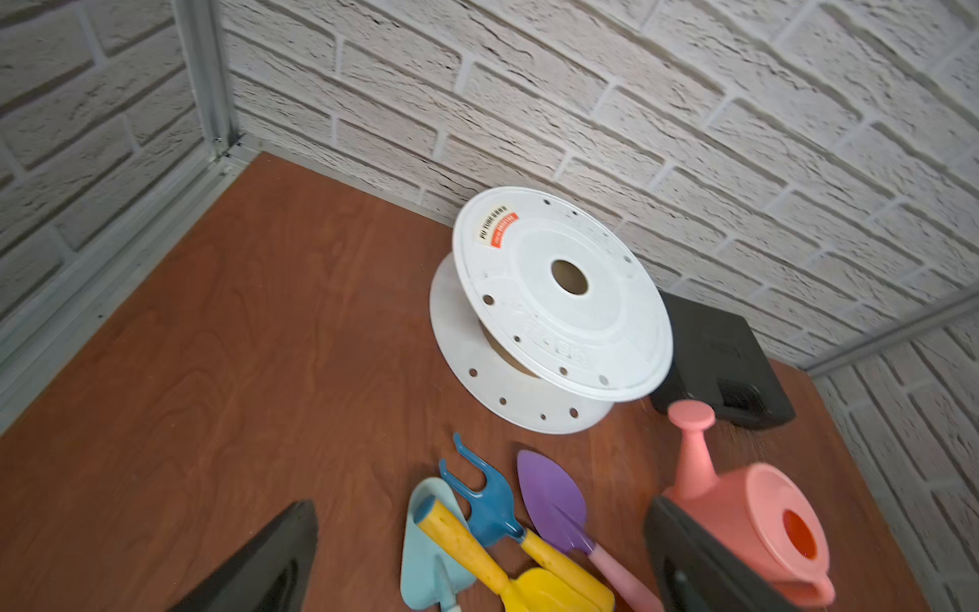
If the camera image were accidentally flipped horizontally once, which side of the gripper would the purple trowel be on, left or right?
Left
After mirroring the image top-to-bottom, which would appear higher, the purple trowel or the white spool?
The purple trowel
